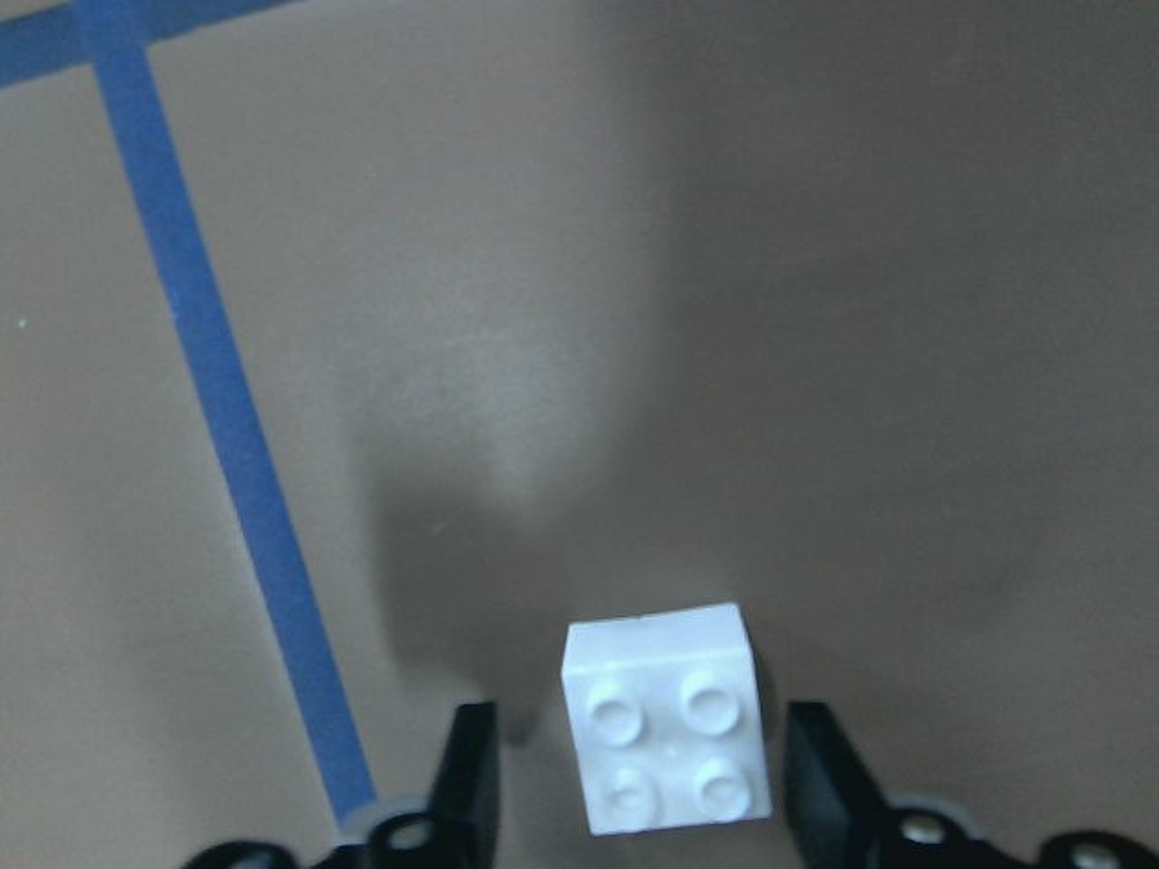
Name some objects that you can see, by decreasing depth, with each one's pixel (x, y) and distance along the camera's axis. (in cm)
- blue tape: [44, 42], 14.6 cm
- blue tape: [109, 31], 14.5 cm
- white toy brick: [665, 714], 14.4 cm

